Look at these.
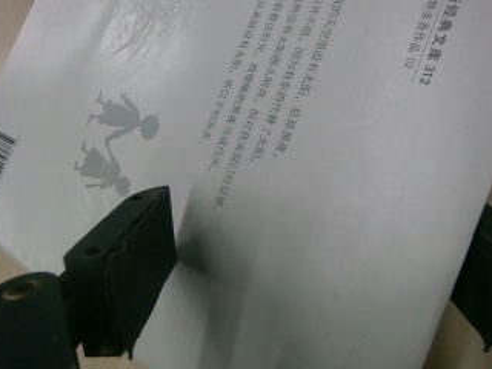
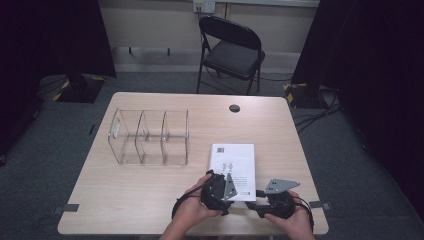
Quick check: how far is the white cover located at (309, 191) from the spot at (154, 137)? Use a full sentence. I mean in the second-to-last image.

The white cover located at (309, 191) and the spot at (154, 137) are 52 millimetres apart.

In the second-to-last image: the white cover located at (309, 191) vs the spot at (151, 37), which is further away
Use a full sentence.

Comparing how far the white cover located at (309, 191) and the spot at (151, 37) are from the camera, the farther is the spot at (151, 37).

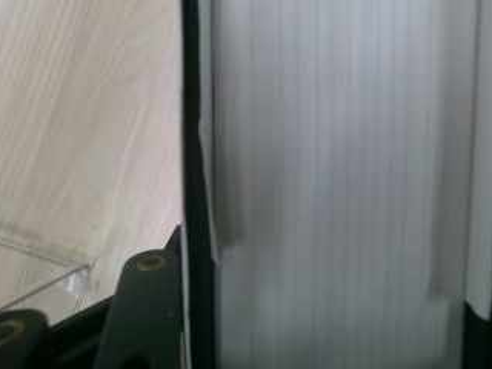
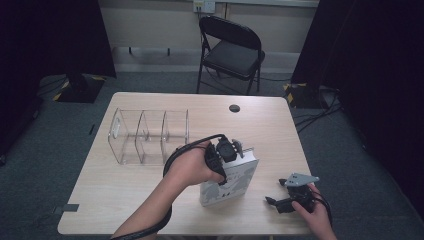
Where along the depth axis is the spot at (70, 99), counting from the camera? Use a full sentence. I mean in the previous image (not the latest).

The camera sees the spot at (70, 99) at a depth of 256 millimetres.

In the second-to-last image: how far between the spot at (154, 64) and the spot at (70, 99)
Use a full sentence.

As the crow flies, the spot at (154, 64) to the spot at (70, 99) is 68 millimetres.

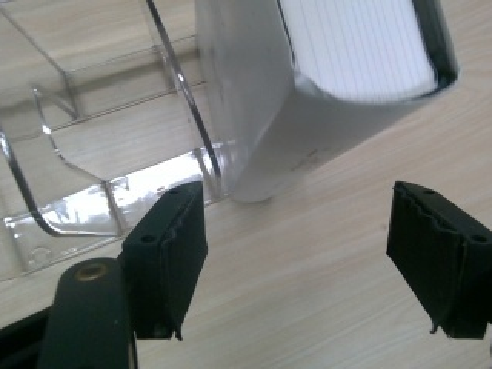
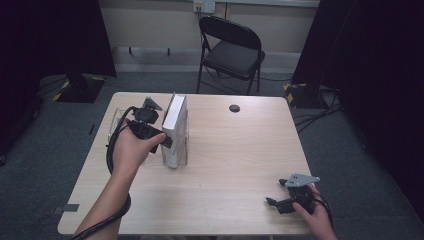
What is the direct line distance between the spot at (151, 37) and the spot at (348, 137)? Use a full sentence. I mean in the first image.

The spot at (151, 37) and the spot at (348, 137) are 77 millimetres apart.

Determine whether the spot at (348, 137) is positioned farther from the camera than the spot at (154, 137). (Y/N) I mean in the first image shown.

N

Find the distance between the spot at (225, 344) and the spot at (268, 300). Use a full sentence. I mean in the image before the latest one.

From the spot at (225, 344) to the spot at (268, 300) it is 48 millimetres.

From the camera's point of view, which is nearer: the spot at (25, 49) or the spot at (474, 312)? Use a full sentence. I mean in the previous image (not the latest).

The nearer to the camera, of the spot at (25, 49) and the spot at (474, 312), is the spot at (474, 312).

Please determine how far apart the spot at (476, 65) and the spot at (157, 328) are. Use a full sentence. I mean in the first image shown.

The segment joining the spot at (476, 65) and the spot at (157, 328) has a length of 100 millimetres.

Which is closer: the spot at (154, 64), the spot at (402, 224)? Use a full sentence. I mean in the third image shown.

Looking at the spot at (154, 64) and the spot at (402, 224), what sits nearer the lens is the spot at (402, 224).

